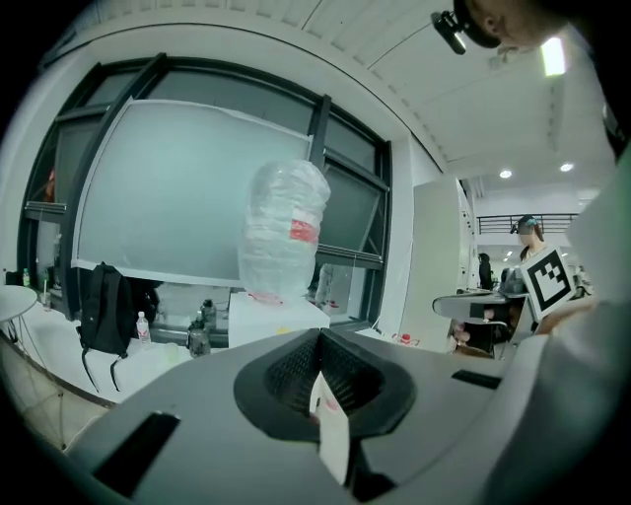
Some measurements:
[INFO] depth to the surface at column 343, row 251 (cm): 120
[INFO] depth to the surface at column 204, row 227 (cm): 78
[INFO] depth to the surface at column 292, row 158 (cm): 104
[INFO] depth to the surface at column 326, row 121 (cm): 107
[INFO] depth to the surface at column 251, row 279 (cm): 40
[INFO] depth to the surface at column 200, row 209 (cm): 76
